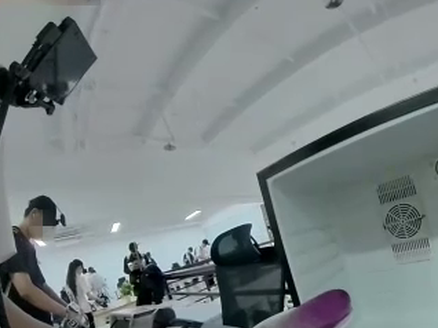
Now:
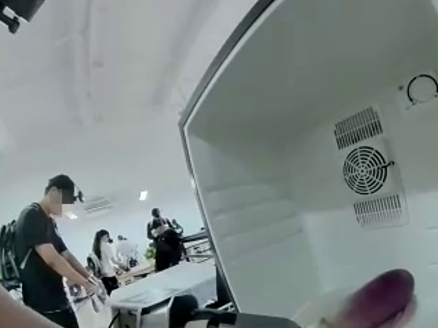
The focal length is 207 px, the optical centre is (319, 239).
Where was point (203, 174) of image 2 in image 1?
[285, 223]
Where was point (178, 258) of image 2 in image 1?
[161, 296]
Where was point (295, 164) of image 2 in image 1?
[339, 213]
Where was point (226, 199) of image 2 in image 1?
[301, 243]
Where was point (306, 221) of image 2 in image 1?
[346, 260]
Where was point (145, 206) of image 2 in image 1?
[116, 238]
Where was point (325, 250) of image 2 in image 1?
[365, 282]
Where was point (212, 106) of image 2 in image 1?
[306, 168]
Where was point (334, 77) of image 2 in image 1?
[393, 157]
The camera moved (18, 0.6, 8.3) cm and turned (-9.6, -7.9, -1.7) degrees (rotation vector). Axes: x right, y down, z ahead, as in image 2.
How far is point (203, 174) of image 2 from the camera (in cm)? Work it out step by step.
In image 1: (285, 223)
Lens distortion: too large to triangulate
Depth ≈ 30.5 cm
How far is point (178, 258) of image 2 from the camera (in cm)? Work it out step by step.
In image 1: (161, 296)
Lens distortion: too large to triangulate
Depth ≈ 231.8 cm
